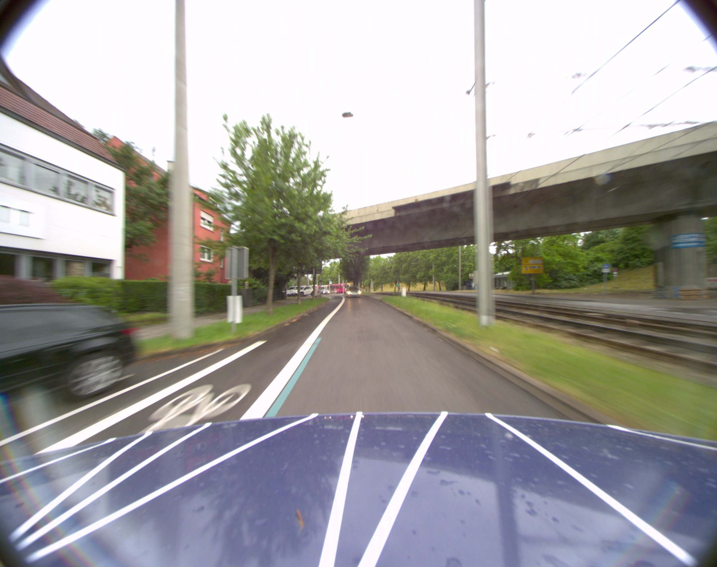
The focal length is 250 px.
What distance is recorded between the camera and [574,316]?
12.1 meters

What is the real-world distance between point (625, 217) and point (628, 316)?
39.8 feet

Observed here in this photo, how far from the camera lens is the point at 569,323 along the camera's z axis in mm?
10049

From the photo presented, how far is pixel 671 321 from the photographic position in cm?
1070

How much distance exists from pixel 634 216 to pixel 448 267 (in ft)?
131

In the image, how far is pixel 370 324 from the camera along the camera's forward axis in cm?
1061

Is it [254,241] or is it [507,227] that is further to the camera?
[507,227]

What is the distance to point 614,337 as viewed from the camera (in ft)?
22.6

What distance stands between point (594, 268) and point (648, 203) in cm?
3257

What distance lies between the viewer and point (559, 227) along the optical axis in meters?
21.8

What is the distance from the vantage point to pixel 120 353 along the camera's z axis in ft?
13.9

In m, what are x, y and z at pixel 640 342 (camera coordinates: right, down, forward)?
(7.08, 1.40, 6.34)

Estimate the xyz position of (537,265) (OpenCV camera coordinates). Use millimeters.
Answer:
(21317, -2445, 30141)

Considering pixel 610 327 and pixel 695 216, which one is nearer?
pixel 610 327

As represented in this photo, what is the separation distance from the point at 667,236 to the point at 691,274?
3137mm

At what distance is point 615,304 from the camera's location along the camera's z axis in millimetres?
19617

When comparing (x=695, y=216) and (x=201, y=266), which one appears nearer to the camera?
(x=201, y=266)

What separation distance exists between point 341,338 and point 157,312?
11795mm

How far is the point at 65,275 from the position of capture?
11.9m

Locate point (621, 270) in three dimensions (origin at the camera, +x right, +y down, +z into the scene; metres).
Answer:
(43.87, -2.64, 42.26)

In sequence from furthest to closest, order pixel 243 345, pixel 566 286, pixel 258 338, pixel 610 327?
pixel 566 286
pixel 610 327
pixel 258 338
pixel 243 345

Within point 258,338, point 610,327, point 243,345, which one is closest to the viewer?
point 243,345

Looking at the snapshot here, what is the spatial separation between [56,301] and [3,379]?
7.29 m
